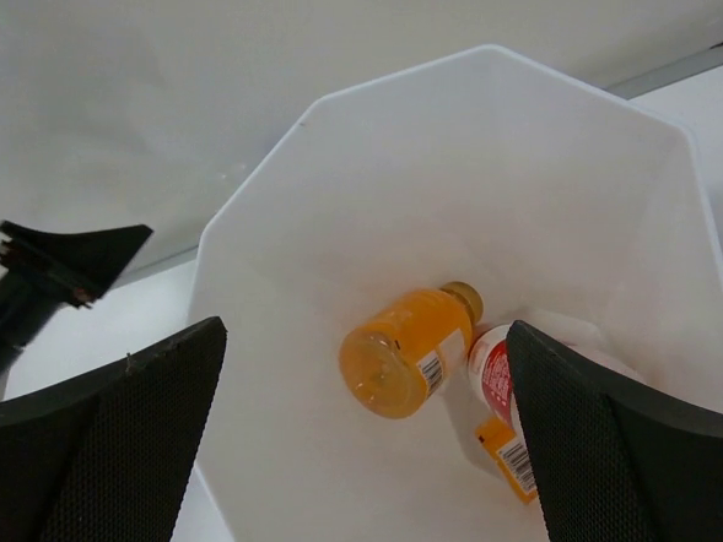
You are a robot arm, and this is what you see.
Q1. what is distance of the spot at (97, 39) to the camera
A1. About 15.6 in.

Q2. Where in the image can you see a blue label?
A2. Not found.

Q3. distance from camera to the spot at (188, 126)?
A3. About 19.5 in.

